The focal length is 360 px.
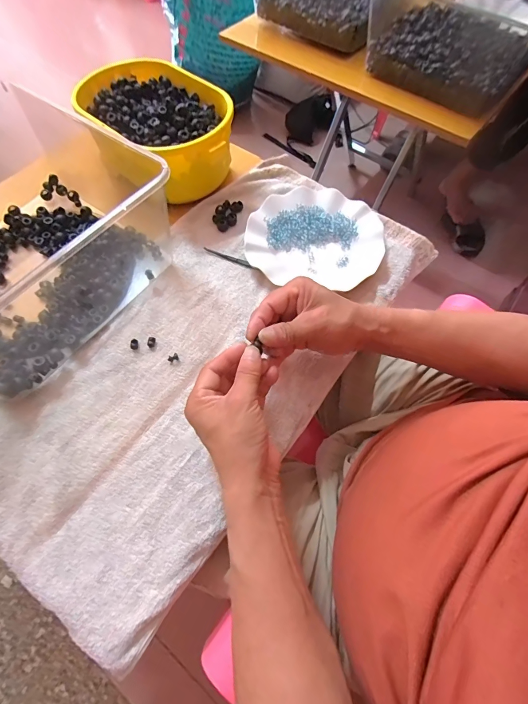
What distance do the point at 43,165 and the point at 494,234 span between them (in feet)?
4.595

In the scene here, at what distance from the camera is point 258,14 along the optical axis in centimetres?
79.9

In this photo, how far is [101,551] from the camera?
33.6cm

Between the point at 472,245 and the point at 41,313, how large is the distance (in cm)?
122.7

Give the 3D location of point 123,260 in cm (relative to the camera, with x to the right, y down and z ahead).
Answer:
(-18.7, -12.2, 47.4)

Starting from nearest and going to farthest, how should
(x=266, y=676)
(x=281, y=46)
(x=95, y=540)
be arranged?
(x=266, y=676), (x=95, y=540), (x=281, y=46)

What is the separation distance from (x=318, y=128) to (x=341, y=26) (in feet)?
2.835

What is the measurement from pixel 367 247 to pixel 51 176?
1.561ft

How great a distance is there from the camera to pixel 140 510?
0.351 metres

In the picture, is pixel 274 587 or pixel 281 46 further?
pixel 281 46

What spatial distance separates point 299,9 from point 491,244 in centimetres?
98.7

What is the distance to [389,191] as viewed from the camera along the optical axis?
1.346 meters

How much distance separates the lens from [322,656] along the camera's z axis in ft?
0.859

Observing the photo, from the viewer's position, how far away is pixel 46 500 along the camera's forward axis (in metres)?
0.356

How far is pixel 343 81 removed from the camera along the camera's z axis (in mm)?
719

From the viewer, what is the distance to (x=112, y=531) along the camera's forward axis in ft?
1.127

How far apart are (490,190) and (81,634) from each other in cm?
155.3

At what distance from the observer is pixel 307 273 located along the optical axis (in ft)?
1.577

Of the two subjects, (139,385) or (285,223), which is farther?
(285,223)

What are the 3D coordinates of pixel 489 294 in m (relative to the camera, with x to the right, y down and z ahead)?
(0.688, -0.177, 1.087)

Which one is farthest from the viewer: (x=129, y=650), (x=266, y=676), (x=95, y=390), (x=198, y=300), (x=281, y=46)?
(x=281, y=46)

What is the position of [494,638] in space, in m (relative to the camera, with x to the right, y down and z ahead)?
(0.124, 0.155, 0.192)

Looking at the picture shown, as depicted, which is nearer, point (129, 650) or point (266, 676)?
point (266, 676)
